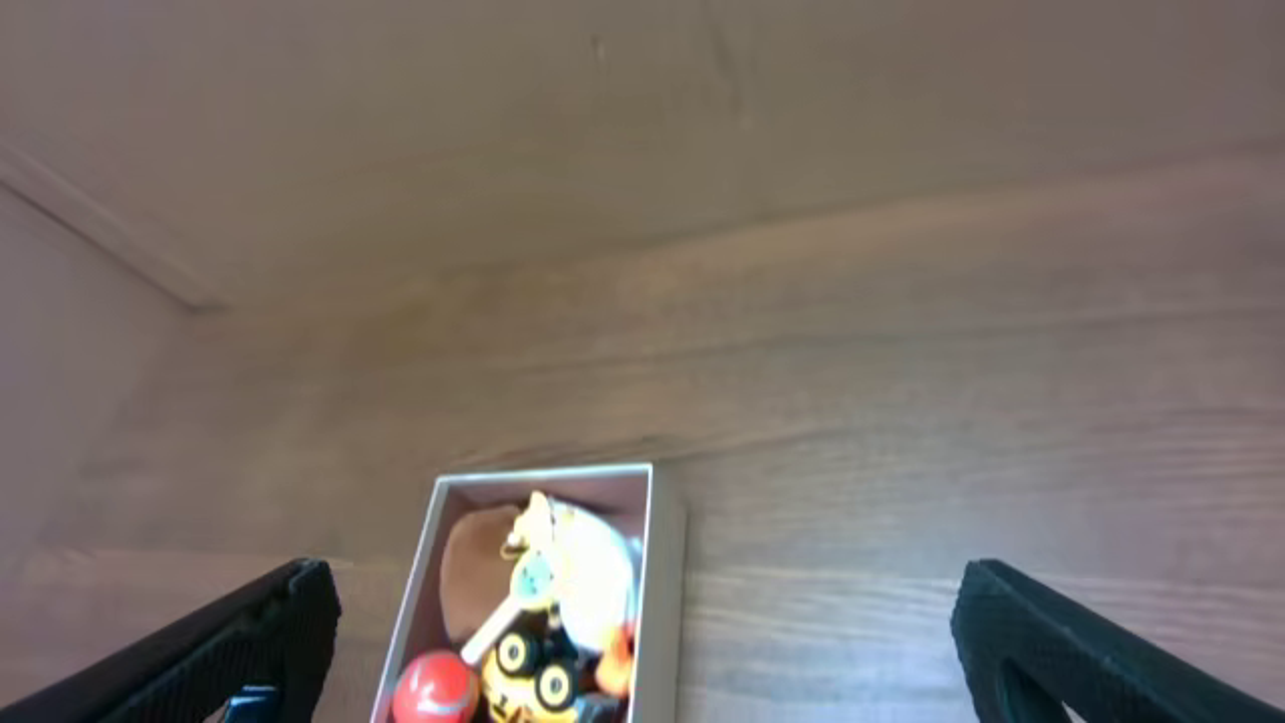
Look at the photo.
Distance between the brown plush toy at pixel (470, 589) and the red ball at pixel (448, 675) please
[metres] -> 0.061 m.
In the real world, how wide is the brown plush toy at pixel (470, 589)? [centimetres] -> 5.3 cm.
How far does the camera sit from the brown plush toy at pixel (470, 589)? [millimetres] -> 488 mm.
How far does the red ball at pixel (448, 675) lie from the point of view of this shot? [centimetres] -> 44.8 cm.
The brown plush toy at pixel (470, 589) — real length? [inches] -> 3.8 in.
